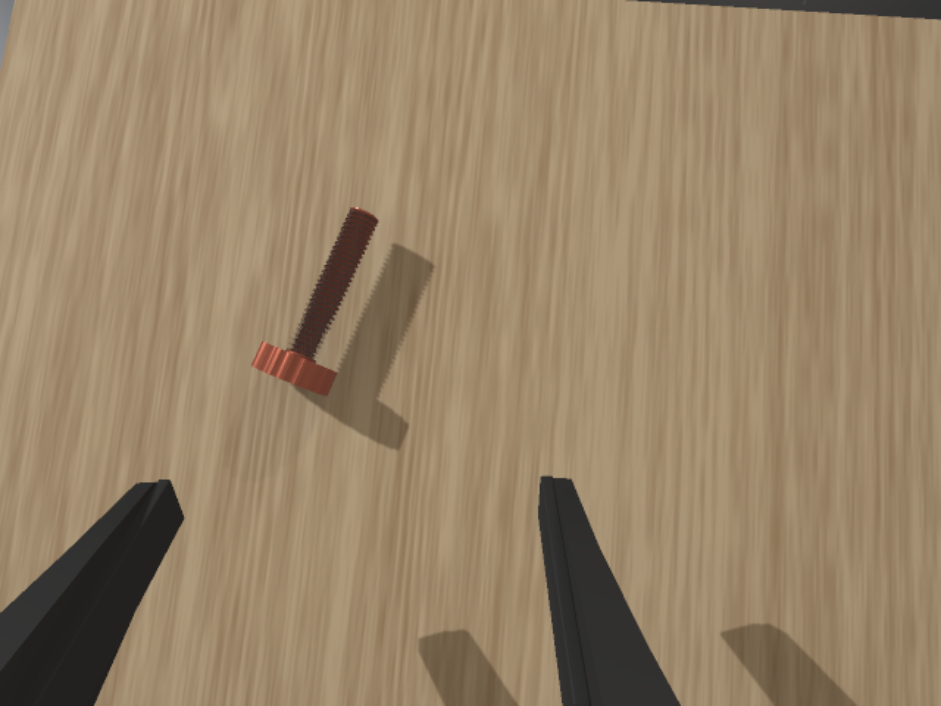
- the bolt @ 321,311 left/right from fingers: left by 1.5 centimeters
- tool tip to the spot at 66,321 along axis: 5.9 centimeters
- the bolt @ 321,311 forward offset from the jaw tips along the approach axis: 4.7 centimeters
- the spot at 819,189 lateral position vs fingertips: right by 11.3 centimeters
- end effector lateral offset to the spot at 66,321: left by 8.6 centimeters
